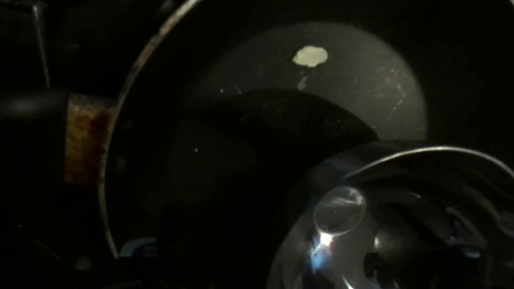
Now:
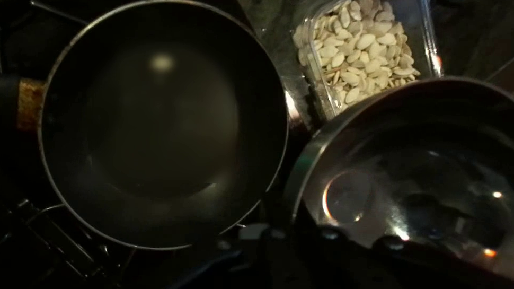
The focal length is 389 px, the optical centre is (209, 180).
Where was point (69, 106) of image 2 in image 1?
[150, 134]
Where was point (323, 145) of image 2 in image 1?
moved
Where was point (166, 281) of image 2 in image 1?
on the gripper
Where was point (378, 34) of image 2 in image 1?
out of view
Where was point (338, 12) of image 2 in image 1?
out of view
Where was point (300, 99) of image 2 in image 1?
hidden
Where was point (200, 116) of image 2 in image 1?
[358, 146]
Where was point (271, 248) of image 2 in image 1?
on the gripper
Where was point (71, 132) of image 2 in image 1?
[152, 175]
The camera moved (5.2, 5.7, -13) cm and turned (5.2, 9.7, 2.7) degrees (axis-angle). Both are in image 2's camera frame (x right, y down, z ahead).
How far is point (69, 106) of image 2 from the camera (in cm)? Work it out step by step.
Same point in image 1: (150, 134)
Lens distortion: small
With the camera's turn undone = (150, 134) rotated by (-5.2, -9.7, -2.7) degrees = (79, 173)
Disparity in y = 173 - 106 = 67 px
Pixels from centre = 173 - 180 = -7 px
Depth = (focal length * move down - pixels from centre * move ahead) / disparity = (389 * 5.7 - (-7) * (-13)) / 67 = (2217.3 - 91) / 67 = 2126.3 / 67 = 31.7 cm
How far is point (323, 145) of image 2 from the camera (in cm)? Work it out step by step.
Same point in image 1: it moved, so can't triangulate
Estimated depth: about 14.8 cm
